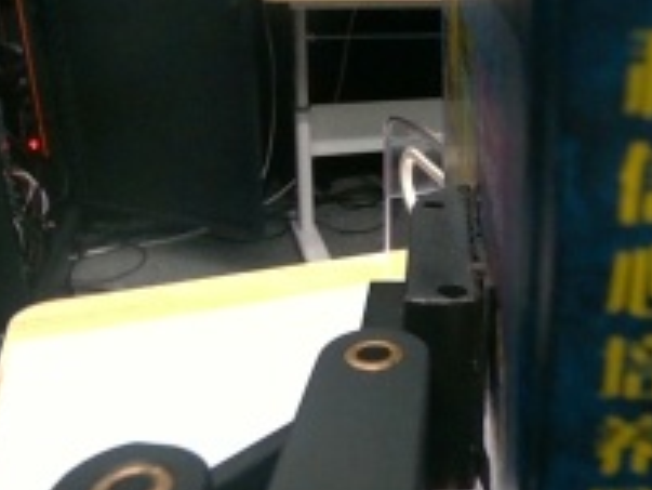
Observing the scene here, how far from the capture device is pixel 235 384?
0.439 meters

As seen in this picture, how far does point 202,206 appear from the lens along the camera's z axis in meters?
1.917

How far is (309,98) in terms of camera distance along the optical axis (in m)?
2.070

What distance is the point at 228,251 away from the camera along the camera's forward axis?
206.1 cm

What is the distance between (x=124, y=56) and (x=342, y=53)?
23.21 inches

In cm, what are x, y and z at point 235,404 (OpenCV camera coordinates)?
(-5.0, 9.1, 42.4)

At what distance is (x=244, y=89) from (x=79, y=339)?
1.277 meters

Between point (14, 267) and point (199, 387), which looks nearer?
point (199, 387)

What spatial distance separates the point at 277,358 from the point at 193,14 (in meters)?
1.388

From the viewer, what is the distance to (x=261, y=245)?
208.7 cm

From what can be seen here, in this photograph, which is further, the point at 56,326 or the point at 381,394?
the point at 56,326

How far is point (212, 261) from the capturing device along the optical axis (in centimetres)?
202.5

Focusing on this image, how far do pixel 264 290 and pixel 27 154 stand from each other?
1.561m

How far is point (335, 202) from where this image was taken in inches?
91.18

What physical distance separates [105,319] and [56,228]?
4.793 ft

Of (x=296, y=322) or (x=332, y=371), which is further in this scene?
(x=296, y=322)

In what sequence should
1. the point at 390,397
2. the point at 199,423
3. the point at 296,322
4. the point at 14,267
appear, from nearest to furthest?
the point at 390,397
the point at 199,423
the point at 296,322
the point at 14,267

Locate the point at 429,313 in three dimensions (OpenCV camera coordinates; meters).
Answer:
(0.012, 0.008, 0.083)

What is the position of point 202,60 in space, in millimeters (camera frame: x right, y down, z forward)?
(-285, -441, 1718)

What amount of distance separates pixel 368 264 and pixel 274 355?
5.86 inches

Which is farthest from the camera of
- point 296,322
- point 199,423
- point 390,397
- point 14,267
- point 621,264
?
point 14,267

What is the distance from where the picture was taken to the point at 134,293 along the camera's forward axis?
0.566 metres

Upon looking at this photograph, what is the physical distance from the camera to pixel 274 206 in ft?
7.059
